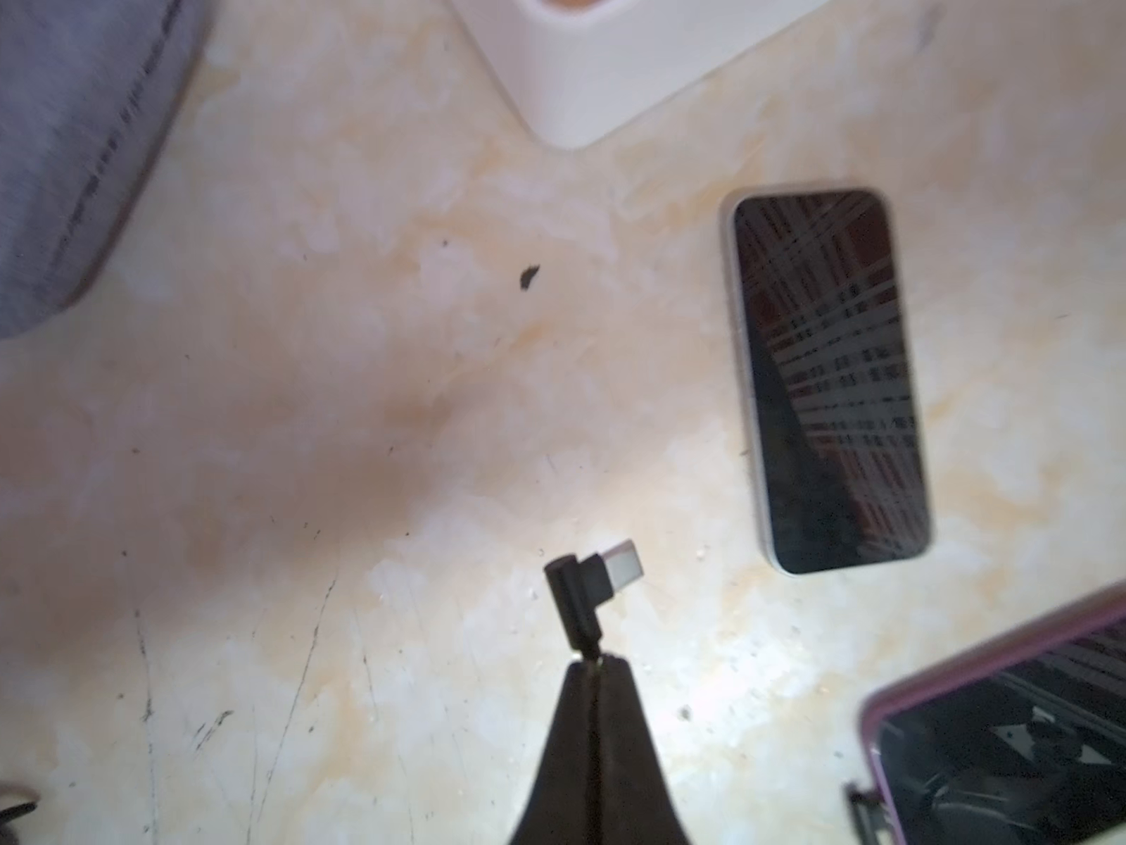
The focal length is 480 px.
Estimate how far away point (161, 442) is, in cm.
17.9
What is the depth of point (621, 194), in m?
0.206
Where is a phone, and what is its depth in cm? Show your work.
Pixel: (842, 503)
Endpoints: (746, 387), (909, 366)
Span in the image = sqrt((909 - 746)**2 + (387 - 366)**2) = 164 px
True span ~ 7.2 cm
Distance = focal length * true span / span in the image = 480 * 7.2 / 164 = 21.1 cm
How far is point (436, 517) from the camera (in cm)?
18.5
